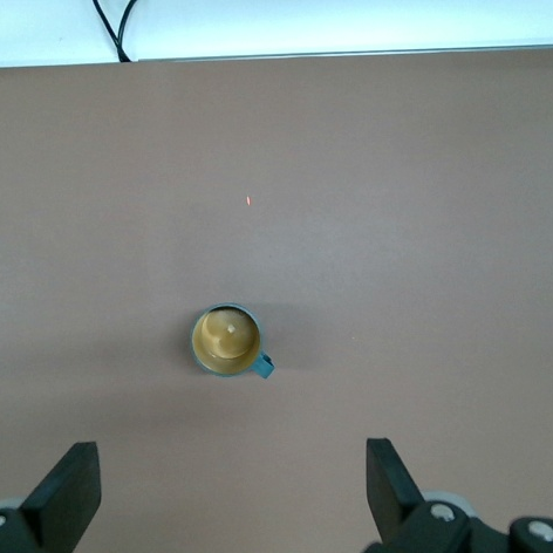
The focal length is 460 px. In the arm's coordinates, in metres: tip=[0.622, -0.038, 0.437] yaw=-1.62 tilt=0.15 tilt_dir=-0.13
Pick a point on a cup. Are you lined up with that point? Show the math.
Cup: at (227, 333)
Spot straight below the gripper: (248, 339)
Gap right in the image ≈ -0.027 m
Gap up in the image ≈ 0.008 m
Image right, in the arm's axes = (cos(yaw), sin(yaw)) = (cos(-1.62), sin(-1.62)) = (-0.049, -0.999)
Image up, in the arm's axes = (-sin(yaw), cos(yaw)) = (0.999, -0.049)
Move = gap right × image right + gap up × image up = -0.027 × (-0.049, -0.999) + 0.008 × (0.999, -0.049) = (0.009, 0.027) m
Goal = tip + move = (0.622, -0.038) + (0.009, 0.027) = (0.631, -0.011) m
Length of the move = √(0.009² + 0.027²) = 0.028 m
Lined up (within 0.02 m)? 0.028 ≥ 0.02, so no
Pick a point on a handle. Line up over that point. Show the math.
Handle: at (264, 366)
Spot straight below the gripper: (248, 339)
Gap right in the image ≈ 0.018 m
Gap up in the image ≈ -0.025 m
Image right, in the arm's axes = (cos(yaw), sin(yaw)) = (cos(-1.62), sin(-1.62)) = (-0.049, -0.999)
Image up, in the arm's axes = (-sin(yaw), cos(yaw)) = (0.999, -0.049)
Move = gap right × image right + gap up × image up = 0.018 × (-0.049, -0.999) + (-0.025) × (0.999, -0.049) = (-0.026, -0.017) m
Goal = tip + move = (0.622, -0.038) + (-0.026, -0.017) = (0.596, -0.055) m
Length of the move = √((-0.026)² + (-0.017)²) = 0.031 m
Already lined up (within 0.02 m)? 0.031 ≥ 0.02, so no
